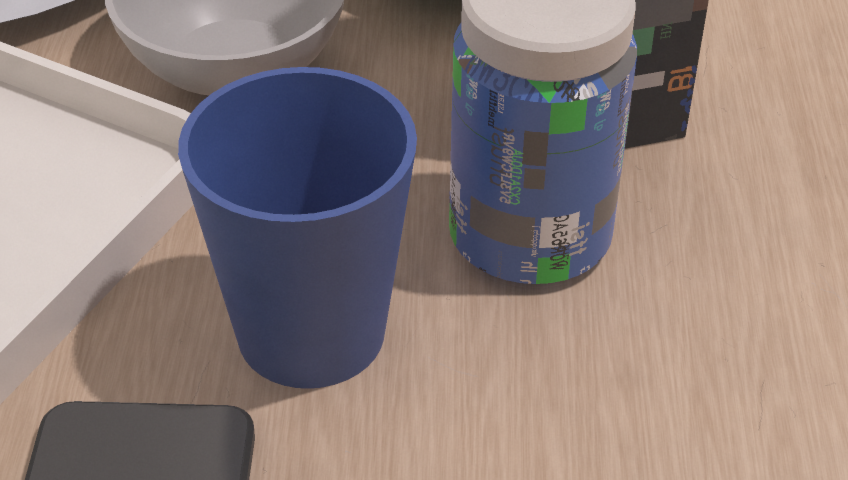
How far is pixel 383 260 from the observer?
0.462m

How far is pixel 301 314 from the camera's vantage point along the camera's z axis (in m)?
0.462

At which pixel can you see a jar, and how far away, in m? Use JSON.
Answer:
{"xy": [539, 133], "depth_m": 0.474}

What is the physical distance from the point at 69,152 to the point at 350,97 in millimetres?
153

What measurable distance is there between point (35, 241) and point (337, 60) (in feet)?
0.513

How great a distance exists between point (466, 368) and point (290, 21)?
20.3cm

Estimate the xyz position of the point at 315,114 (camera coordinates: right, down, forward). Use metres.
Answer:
(-0.036, -0.042, 0.486)

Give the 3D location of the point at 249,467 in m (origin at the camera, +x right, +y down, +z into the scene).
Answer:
(-0.055, 0.072, 0.466)

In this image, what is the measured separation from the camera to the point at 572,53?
45.5 cm

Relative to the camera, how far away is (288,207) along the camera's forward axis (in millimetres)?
507

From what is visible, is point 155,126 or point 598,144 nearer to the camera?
point 598,144

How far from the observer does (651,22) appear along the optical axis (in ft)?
1.781

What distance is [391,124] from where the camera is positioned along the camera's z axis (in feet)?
1.537

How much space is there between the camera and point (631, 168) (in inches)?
22.71

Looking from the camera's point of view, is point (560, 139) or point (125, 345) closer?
point (560, 139)

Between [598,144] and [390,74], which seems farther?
[390,74]

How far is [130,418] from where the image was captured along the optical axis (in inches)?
18.70

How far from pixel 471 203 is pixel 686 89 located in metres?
0.115
